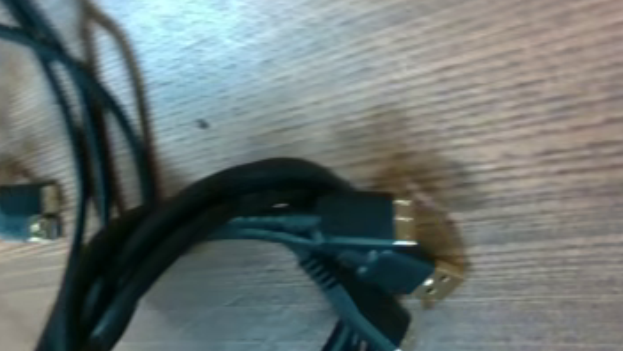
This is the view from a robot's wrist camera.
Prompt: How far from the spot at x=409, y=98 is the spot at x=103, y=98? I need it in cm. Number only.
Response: 12.0

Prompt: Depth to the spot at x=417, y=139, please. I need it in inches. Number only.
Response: 6.9

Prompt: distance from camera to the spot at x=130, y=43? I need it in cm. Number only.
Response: 20.9

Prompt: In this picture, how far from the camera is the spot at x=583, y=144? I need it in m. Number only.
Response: 0.157

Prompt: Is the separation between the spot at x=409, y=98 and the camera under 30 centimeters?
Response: Yes

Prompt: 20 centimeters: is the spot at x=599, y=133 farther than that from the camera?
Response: No

